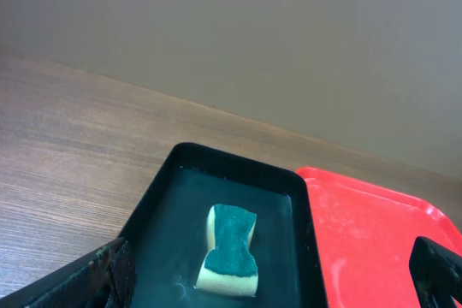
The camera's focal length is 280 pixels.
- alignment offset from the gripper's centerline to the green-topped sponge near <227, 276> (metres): left 0.039, down 0.131
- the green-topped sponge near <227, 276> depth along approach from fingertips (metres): 0.100
